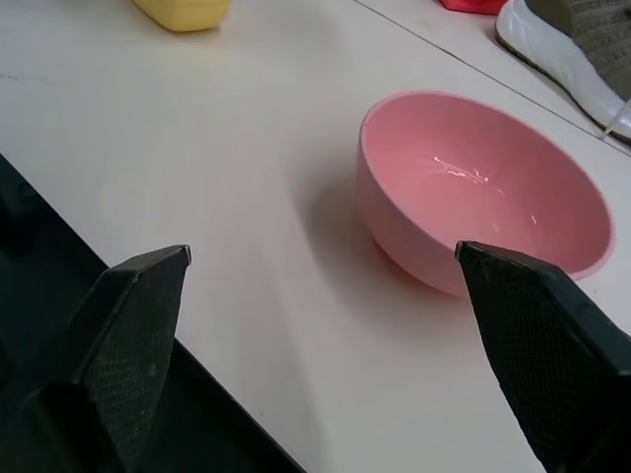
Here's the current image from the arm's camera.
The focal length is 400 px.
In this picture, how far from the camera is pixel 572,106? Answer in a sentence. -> The camera depth at pixel 572,106 is 16.8in.
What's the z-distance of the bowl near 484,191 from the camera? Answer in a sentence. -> The range from the camera to the bowl near 484,191 is 10.0in.
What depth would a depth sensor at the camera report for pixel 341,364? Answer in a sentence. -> Looking through the camera, pixel 341,364 is about 6.7in away.
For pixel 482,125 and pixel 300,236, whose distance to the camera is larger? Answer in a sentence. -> From the camera's viewpoint, the farther of pixel 482,125 and pixel 300,236 is pixel 482,125.
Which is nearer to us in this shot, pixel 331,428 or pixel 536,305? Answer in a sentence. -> Of pixel 331,428 and pixel 536,305, the lower depth value goes to pixel 536,305.
